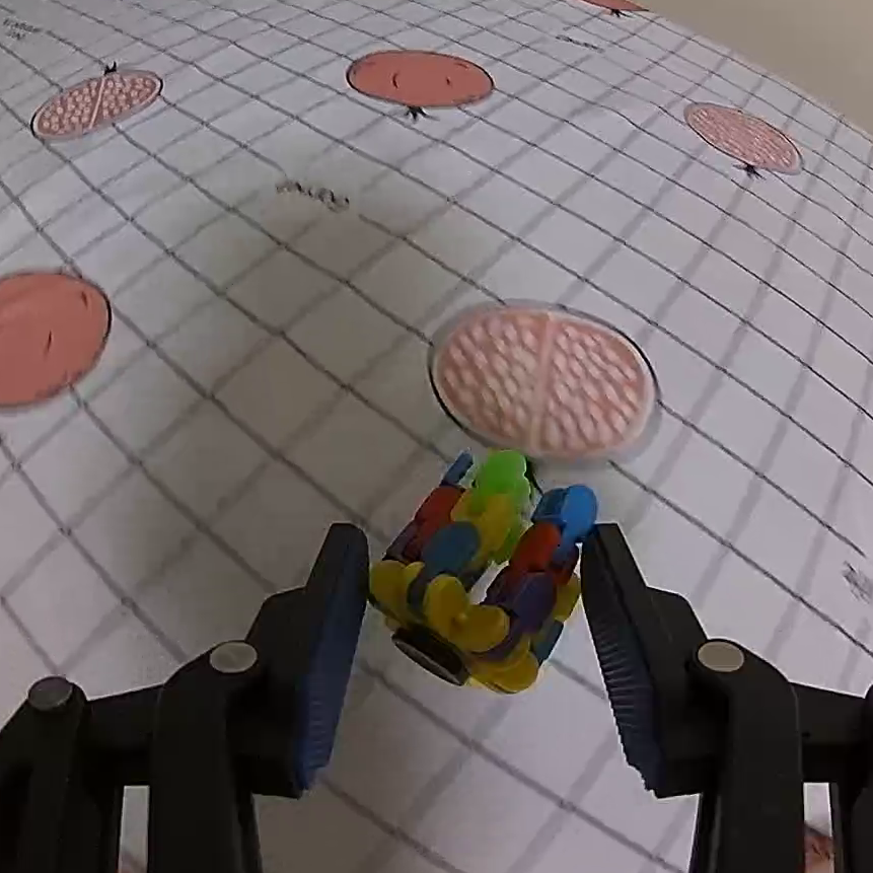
The estimated depth of the multicoloured plastic link toy seen at <497, 639> from the camera is 100mm.
The width across the multicoloured plastic link toy seen at <497, 639> works out to 35mm.
